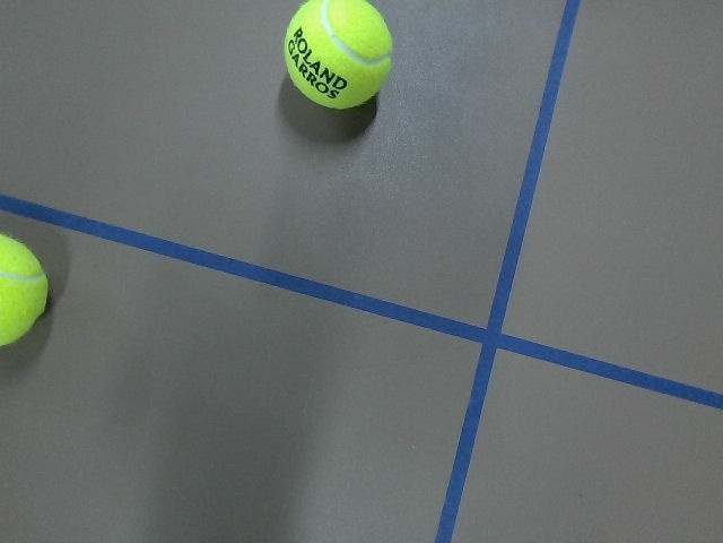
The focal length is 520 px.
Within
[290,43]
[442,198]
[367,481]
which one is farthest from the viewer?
[442,198]

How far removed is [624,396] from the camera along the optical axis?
355 mm

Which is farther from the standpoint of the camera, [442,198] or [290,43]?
[442,198]

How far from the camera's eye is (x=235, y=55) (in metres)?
0.363

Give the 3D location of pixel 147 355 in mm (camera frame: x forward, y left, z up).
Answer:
(338, 139, -56)

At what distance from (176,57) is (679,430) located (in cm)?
43.1

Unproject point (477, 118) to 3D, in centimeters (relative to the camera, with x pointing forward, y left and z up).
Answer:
(37.0, -8.2, 10.7)

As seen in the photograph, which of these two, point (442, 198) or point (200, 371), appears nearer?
point (200, 371)

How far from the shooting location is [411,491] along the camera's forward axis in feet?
1.114

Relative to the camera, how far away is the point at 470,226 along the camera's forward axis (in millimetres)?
361

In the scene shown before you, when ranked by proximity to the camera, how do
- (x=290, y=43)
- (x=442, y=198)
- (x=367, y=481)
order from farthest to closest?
1. (x=442, y=198)
2. (x=367, y=481)
3. (x=290, y=43)

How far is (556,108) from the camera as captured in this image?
0.375 metres

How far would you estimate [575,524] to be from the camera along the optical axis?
0.344 m

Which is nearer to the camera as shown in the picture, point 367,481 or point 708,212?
point 367,481

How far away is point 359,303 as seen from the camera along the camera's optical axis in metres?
0.351

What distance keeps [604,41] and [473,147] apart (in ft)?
0.429

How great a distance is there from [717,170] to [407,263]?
239 millimetres

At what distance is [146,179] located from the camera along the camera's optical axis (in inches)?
13.78

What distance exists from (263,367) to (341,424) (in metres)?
0.063

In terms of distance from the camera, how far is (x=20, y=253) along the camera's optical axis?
302 mm

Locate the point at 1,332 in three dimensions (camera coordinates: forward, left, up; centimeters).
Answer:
(29.0, 20.1, -3.5)

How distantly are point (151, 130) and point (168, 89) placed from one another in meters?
0.031

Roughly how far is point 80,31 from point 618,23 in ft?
1.266
